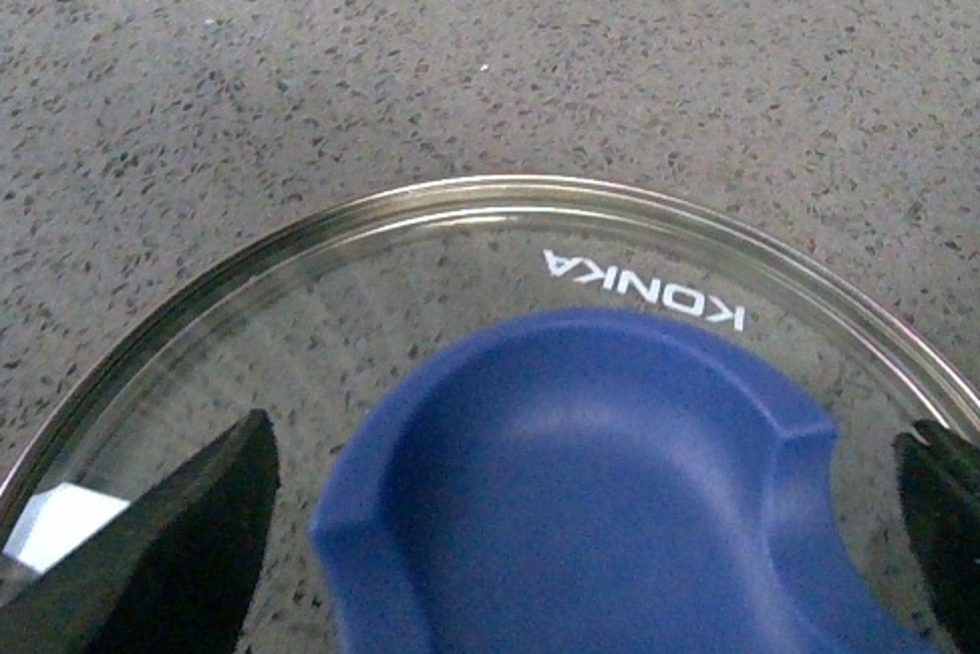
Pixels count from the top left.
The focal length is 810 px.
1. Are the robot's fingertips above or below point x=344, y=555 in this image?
above
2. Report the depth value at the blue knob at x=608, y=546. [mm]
81 mm
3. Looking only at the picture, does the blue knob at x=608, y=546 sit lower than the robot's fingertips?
yes
